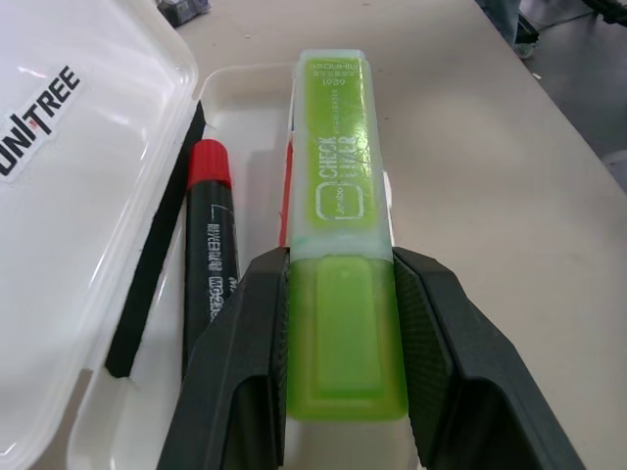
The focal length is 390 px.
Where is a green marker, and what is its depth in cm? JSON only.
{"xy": [345, 369], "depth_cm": 7.7}
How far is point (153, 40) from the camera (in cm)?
17.5
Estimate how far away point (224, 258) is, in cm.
13.6
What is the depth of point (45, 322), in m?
0.10
